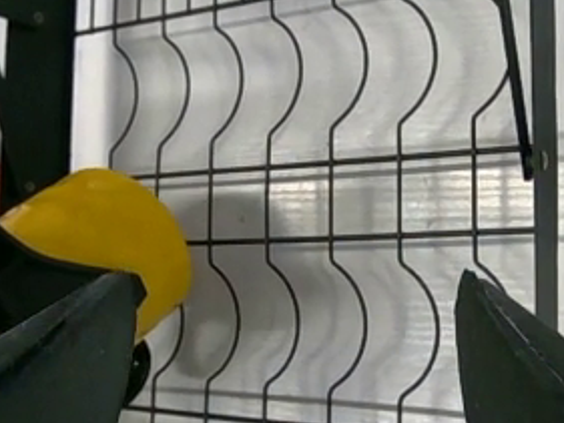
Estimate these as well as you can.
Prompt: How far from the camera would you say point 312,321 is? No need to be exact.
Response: approx. 41 cm

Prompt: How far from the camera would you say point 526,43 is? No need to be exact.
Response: approx. 36 cm

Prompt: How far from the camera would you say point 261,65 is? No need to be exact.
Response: approx. 44 cm

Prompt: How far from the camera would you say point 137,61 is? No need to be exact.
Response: approx. 48 cm

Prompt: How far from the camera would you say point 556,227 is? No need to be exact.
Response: approx. 34 cm

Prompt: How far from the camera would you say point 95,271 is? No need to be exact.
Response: approx. 33 cm

